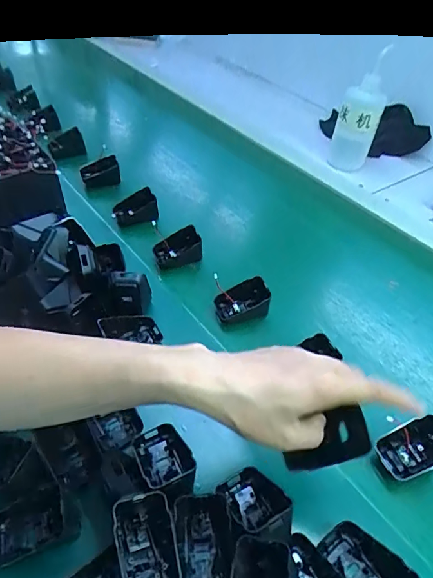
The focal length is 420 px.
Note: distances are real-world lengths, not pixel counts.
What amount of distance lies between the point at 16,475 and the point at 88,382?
140 mm

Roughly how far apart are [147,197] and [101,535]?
1.639ft

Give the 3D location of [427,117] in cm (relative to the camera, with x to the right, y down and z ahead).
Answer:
(46.2, -37.5, 92.0)

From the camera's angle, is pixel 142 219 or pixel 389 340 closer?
pixel 389 340

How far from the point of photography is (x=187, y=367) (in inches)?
11.66

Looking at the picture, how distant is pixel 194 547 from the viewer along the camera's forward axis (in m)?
0.35

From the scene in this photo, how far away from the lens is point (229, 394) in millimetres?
287

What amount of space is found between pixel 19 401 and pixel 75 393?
0.139 ft

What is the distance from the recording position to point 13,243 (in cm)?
53.0

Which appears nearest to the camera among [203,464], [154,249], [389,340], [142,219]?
[203,464]

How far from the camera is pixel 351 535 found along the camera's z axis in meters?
0.35

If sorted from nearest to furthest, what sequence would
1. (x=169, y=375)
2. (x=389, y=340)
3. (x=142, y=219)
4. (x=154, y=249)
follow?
(x=169, y=375)
(x=389, y=340)
(x=154, y=249)
(x=142, y=219)

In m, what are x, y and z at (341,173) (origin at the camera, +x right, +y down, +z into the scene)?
(0.255, -0.235, 0.853)

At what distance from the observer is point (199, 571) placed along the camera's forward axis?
1.107ft

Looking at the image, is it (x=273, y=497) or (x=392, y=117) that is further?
(x=392, y=117)

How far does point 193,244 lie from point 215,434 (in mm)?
276

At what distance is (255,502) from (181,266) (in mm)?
347

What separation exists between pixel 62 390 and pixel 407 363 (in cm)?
40.2

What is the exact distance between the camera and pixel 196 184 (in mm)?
794

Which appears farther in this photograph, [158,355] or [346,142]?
[346,142]

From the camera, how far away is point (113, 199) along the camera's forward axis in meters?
0.82

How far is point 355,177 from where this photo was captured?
0.86 meters

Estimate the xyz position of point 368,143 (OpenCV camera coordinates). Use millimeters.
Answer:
(306, -293, 848)
